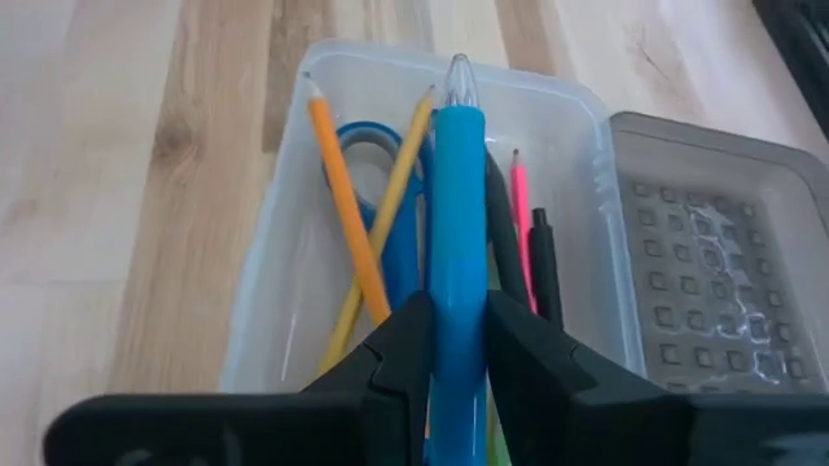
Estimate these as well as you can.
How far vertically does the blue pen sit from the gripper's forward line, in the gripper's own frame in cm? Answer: 1.8 cm up.
